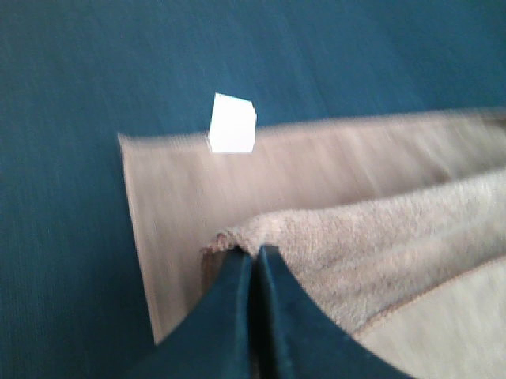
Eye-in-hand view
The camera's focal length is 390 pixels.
**I'm wondering whether the small white tag at (234, 116) is less wide than 60 mm.**
Yes.

**Work out how far the small white tag at (234, 116) is from the camera's viewpoint. (in millimeters)**
Roughly 265 mm.

